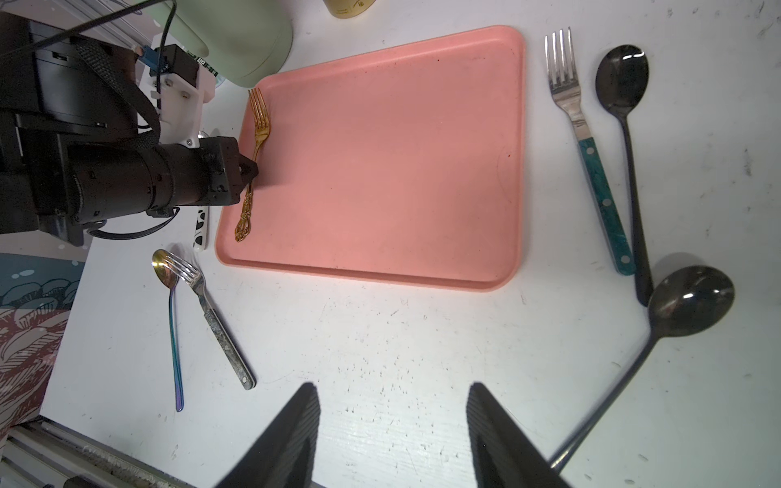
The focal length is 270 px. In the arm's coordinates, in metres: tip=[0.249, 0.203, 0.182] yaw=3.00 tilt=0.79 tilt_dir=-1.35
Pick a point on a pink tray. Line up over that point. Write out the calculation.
Pink tray: pixel (391, 155)
Going straight down, the gripper lands at: (456, 350)
Error right in the image: about -0.063 m
Error up in the image: about 0.199 m
Image right, in the arm's axes = (cos(yaw), sin(yaw)) = (cos(3.00), sin(3.00)) = (-0.990, 0.141)
Image up, in the arm's axes = (-sin(yaw), cos(yaw)) = (-0.141, -0.990)
Move = error right * image right + error up * image up = -0.063 * (-0.990, 0.141) + 0.199 * (-0.141, -0.990) = (0.034, -0.206) m
Target = tip + move = (0.249, 0.203) + (0.034, -0.206) = (0.283, -0.003) m
Distance to move = sqrt(0.034^2 + (-0.206)^2) = 0.209 m
Lined up to begin with (within 0.02 m)? 0.209 >= 0.02, so no
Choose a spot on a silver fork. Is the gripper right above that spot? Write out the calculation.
Silver fork: pixel (559, 55)
Going straight down, the gripper lands at: (456, 350)
Error right in the image: about 0.119 m
Error up in the image: about 0.271 m
Image right, in the arm's axes = (cos(yaw), sin(yaw)) = (cos(3.00), sin(3.00)) = (-0.990, 0.141)
Image up, in the arm's axes = (-sin(yaw), cos(yaw)) = (-0.141, -0.990)
Move = error right * image right + error up * image up = 0.119 * (-0.990, 0.141) + 0.271 * (-0.141, -0.990) = (-0.156, -0.252) m
Target = tip + move = (0.249, 0.203) + (-0.156, -0.252) = (0.093, -0.049) m
Distance to move = sqrt((-0.156)^2 + (-0.252)^2) = 0.296 m
Lined up (within 0.02 m)? 0.296 >= 0.02, so no
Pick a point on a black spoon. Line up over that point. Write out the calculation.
Black spoon: pixel (622, 72)
Going straight down, the gripper lands at: (456, 350)
Error right in the image: about 0.158 m
Error up in the image: about 0.224 m
Image right, in the arm's axes = (cos(yaw), sin(yaw)) = (cos(3.00), sin(3.00)) = (-0.990, 0.141)
Image up, in the arm's axes = (-sin(yaw), cos(yaw)) = (-0.141, -0.990)
Move = error right * image right + error up * image up = 0.158 * (-0.990, 0.141) + 0.224 * (-0.141, -0.990) = (-0.188, -0.199) m
Target = tip + move = (0.249, 0.203) + (-0.188, -0.199) = (0.061, 0.004) m
Distance to move = sqrt((-0.188)^2 + (-0.199)^2) = 0.274 m
Lined up to begin with (within 0.02 m)? 0.274 >= 0.02, so no
